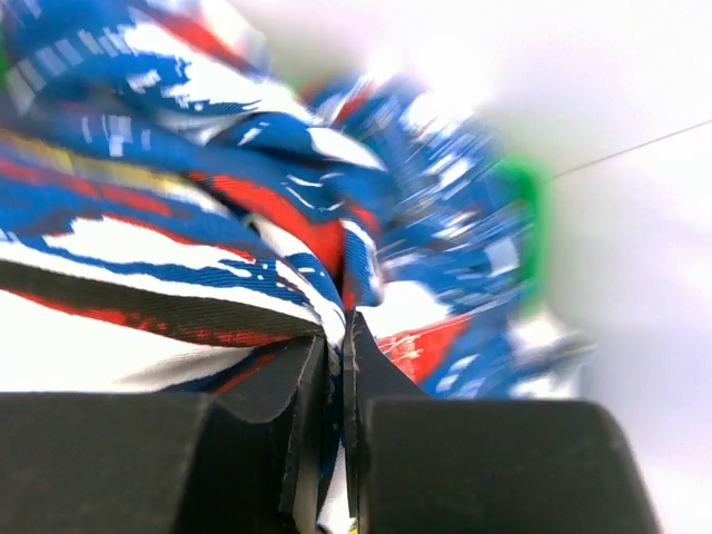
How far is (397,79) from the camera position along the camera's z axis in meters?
0.281

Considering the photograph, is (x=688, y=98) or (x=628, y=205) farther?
(x=628, y=205)

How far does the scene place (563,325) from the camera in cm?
32.6

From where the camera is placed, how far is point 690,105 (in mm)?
244

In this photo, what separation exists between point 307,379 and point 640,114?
27.6cm

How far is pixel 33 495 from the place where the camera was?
0.030 meters

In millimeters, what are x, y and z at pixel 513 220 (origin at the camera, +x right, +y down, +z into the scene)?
(113, -38, 314)

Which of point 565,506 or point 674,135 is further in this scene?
point 674,135

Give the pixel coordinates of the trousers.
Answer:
(223,189)

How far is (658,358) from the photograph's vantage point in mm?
259

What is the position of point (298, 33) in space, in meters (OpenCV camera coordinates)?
(-0.035, -0.145, 0.262)

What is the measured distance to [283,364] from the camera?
0.096 meters

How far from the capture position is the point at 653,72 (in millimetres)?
226

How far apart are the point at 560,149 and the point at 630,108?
0.209 ft

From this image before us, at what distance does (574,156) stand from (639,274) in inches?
4.02

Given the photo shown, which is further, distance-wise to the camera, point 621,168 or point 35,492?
point 621,168

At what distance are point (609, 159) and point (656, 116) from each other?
2.30 inches

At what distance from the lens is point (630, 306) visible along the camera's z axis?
28.1cm
